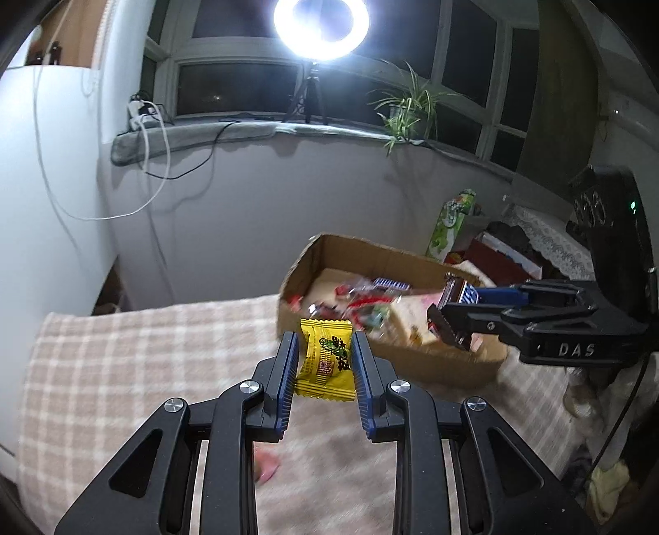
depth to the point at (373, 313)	30.1 centimetres.
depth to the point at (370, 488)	15.4 centimetres.
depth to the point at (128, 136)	39.7 centimetres.
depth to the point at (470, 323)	14.7 centimetres.
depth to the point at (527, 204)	100.3 centimetres.
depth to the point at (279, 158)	58.7 centimetres.
